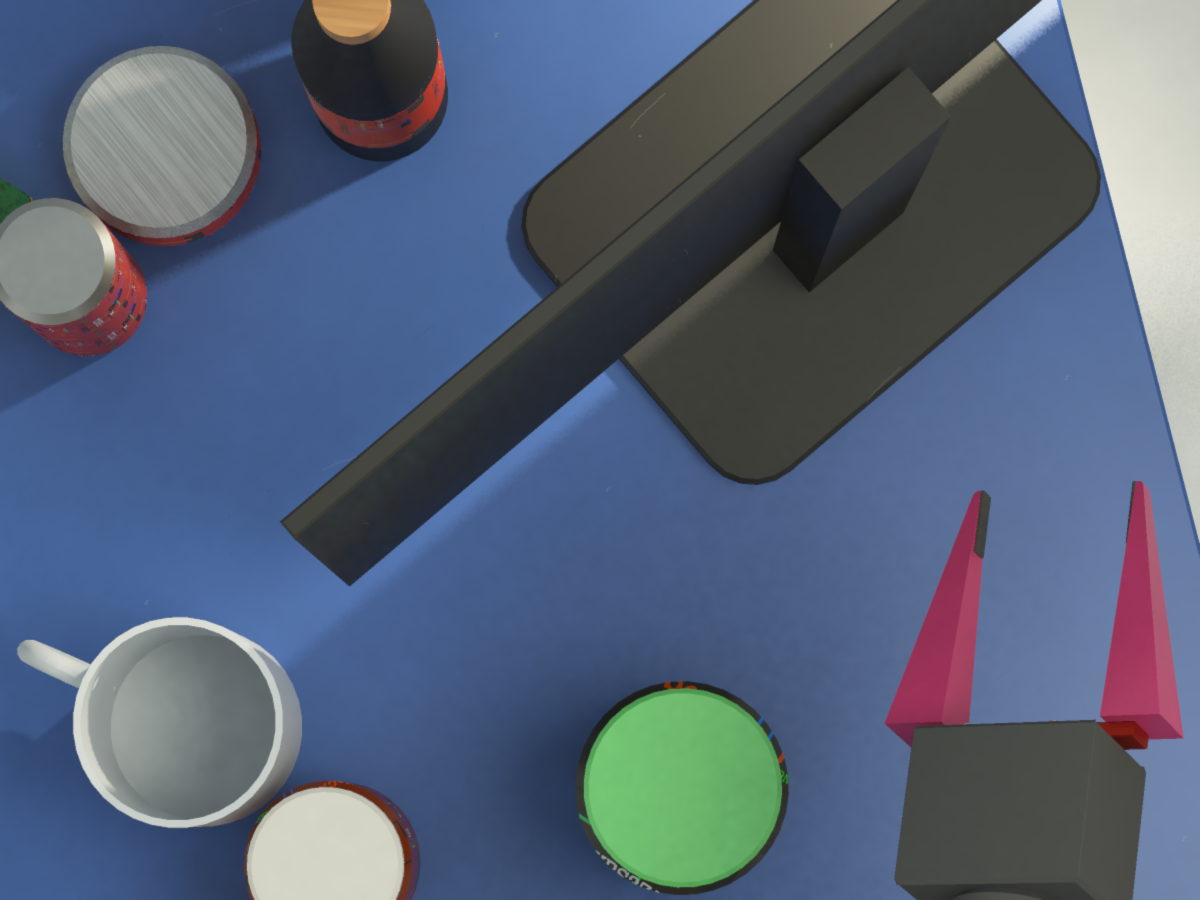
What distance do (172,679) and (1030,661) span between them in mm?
378

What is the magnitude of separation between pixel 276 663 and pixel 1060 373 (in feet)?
1.211

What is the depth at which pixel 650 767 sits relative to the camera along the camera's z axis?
177.8 centimetres

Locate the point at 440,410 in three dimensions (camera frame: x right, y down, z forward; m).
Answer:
(-0.056, -0.014, 1.525)

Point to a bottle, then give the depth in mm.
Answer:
[372,74], 1782 mm

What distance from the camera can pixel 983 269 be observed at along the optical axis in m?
1.933

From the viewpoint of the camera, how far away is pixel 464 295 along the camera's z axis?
1.942m

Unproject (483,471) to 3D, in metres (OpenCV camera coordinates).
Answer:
(-0.049, 0.009, 1.844)

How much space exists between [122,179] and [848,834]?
1.405 ft

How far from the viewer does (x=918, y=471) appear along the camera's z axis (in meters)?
1.935

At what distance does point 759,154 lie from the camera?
5.111ft

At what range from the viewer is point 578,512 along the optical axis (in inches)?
76.15

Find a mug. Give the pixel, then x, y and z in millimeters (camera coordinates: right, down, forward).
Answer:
(180, 721), at (-184, 119, 1923)

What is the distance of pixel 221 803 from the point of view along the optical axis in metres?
1.920

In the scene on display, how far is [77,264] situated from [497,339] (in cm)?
33.6

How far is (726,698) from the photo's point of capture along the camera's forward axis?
179.8 centimetres
